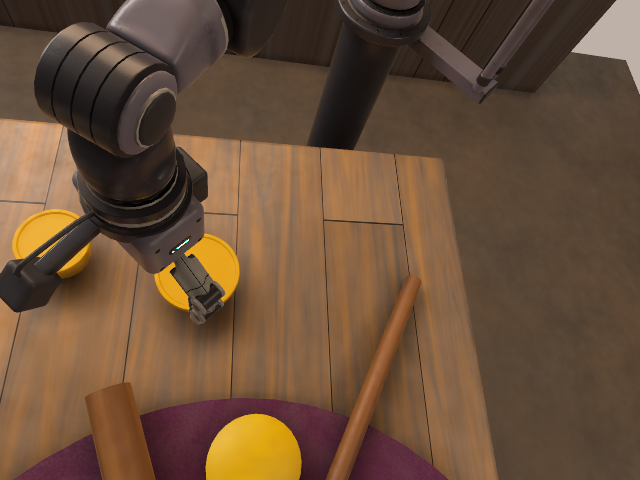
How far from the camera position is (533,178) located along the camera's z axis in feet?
6.296

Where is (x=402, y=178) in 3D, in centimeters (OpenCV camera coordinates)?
(14.9, -11.1, 84.5)

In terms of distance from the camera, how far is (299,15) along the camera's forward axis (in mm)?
1707

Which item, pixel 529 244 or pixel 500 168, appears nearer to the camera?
pixel 529 244

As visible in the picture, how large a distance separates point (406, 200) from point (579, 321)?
1211 mm

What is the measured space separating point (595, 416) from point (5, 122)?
1787 millimetres

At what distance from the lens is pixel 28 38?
169.9 cm

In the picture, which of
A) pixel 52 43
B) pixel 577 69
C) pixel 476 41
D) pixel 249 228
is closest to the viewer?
pixel 52 43

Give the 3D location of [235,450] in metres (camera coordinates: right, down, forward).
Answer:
(-0.101, 0.252, 0.561)

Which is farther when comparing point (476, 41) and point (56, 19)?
point (476, 41)

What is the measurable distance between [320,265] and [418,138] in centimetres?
128.7

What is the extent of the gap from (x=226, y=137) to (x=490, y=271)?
3.508ft

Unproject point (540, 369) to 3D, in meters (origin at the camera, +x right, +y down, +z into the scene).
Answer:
(0.739, 0.434, 1.572)

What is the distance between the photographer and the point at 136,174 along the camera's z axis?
0.813 feet

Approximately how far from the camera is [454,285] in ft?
2.546

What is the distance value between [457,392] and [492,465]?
0.350 feet

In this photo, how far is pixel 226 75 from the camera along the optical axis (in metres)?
1.814

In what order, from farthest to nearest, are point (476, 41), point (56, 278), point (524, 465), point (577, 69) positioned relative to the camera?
point (577, 69) > point (476, 41) > point (524, 465) > point (56, 278)

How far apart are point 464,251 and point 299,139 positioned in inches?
28.95

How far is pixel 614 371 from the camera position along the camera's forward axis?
162.7 centimetres

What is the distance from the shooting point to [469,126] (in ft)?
6.450

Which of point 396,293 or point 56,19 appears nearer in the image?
point 396,293

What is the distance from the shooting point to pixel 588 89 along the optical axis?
7.294 feet
